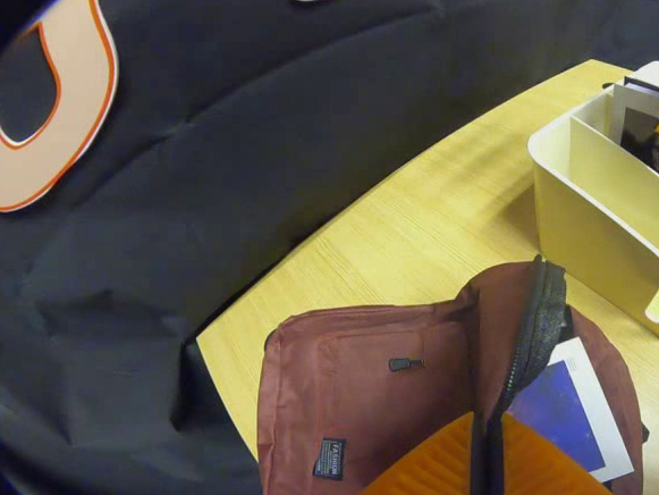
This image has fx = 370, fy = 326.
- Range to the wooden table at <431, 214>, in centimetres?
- Roughly 55 centimetres from the viewpoint.
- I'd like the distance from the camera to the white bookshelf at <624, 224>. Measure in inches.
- Approximately 9 inches.
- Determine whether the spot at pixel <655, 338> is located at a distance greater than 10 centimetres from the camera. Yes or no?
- Yes
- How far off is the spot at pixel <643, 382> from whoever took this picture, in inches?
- Approximately 10 inches.
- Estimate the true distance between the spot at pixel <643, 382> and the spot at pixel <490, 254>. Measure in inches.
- Looks like 11 inches.
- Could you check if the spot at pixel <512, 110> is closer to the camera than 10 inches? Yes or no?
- No
